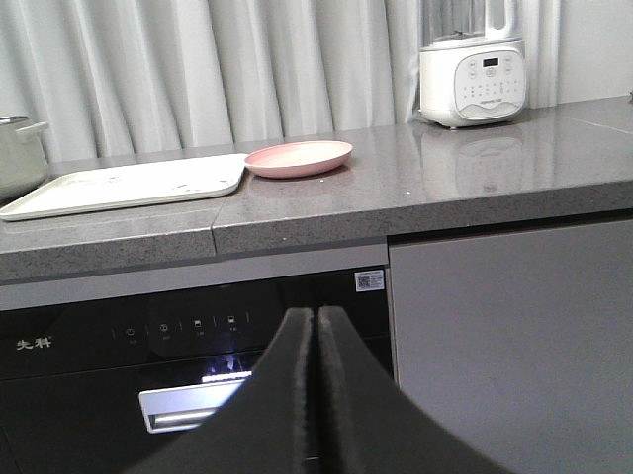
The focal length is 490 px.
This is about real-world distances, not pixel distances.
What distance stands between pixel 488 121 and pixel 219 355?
2.404 feet

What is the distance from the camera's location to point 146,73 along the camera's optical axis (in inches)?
46.51

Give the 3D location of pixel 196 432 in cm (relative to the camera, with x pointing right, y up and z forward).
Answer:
(-1.6, -2.8, 6.6)

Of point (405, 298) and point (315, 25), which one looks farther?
point (315, 25)

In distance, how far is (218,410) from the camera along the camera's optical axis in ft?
0.239

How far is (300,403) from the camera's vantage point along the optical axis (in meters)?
0.077

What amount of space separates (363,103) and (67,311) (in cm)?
83.8

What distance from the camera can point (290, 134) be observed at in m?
1.287

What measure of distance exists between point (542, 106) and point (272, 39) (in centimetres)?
68.3

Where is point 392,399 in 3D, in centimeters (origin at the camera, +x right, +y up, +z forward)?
(1.2, -2.8, 7.9)

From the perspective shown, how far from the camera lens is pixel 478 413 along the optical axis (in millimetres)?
767

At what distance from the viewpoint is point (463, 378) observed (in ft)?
2.439

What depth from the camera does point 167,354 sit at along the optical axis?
0.711 meters

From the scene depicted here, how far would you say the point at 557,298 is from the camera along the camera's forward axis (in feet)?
2.294

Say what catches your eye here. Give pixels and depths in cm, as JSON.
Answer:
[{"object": "pale curtain", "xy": [198, 69], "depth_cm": 118.4}]

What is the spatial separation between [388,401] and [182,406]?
29.52 inches

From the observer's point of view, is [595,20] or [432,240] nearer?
[432,240]

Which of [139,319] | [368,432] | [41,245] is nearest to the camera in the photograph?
[368,432]
